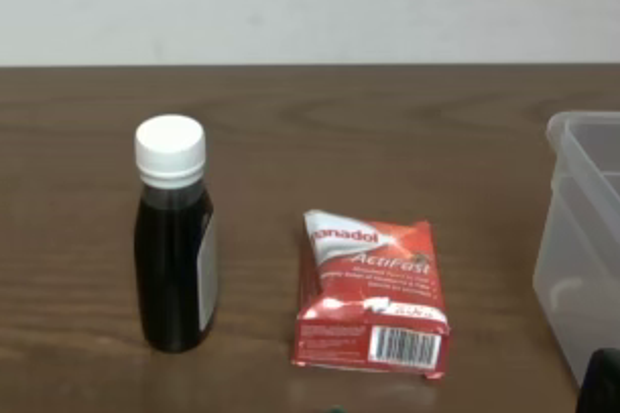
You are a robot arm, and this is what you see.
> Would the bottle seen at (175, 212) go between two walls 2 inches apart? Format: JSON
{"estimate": true}
